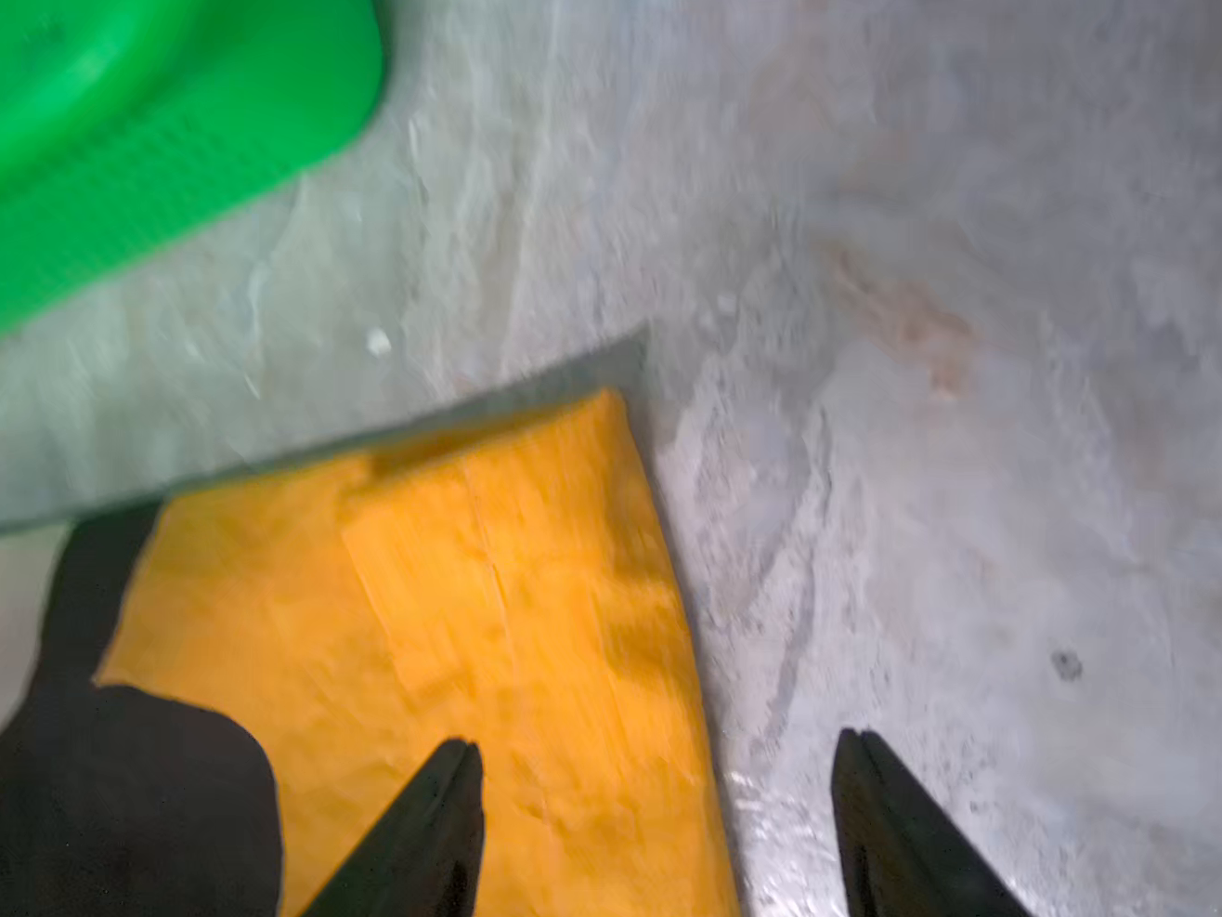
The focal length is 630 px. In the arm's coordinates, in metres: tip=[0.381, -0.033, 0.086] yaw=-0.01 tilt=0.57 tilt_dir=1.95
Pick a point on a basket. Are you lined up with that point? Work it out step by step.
Basket: at (51, 56)
Going straight down, the gripper lands at: (712, 626)
Offset right in the image ≈ -0.145 m
Offset up in the image ≈ 0.132 m
Image right, in the arm's axes = (cos(yaw), sin(yaw)) = (cos(-0.01), sin(-0.01)) = (1.000, -0.010)
Image up, in the arm's axes = (-sin(yaw), cos(yaw)) = (0.010, 1.000)
Move = offset right × image right + offset up × image up = -0.145 × (1.000, -0.010) + 0.132 × (0.010, 1.000) = (-0.144, 0.133) m
Target = tip + move = (0.381, -0.033) + (-0.144, 0.133) = (0.237, 0.100) m
Distance to move = √((-0.144)² + 0.133²) = 0.196 m
Lined up (within 0.02 m)? 0.196 ≥ 0.02, so no
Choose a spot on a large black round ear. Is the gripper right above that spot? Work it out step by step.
Large black round ear: at (120, 872)
Going straight down, the gripper lands at: (712, 626)
Offset right in the image ≈ -0.212 m
Offset up in the image ≈ -0.095 m
Image right, in the arm's axes = (cos(yaw), sin(yaw)) = (cos(-0.01), sin(-0.01)) = (1.000, -0.010)
Image up, in the arm's axes = (-sin(yaw), cos(yaw)) = (0.010, 1.000)
Move = offset right × image right + offset up × image up = -0.212 × (1.000, -0.010) + (-0.095) × (0.010, 1.000) = (-0.213, -0.093) m
Target = tip + move = (0.381, -0.033) + (-0.213, -0.093) = (0.168, -0.126) m
Distance to move = √((-0.213)² + (-0.093)²) = 0.232 m
Lined up (within 0.02 m)? 0.232 ≥ 0.02, so no
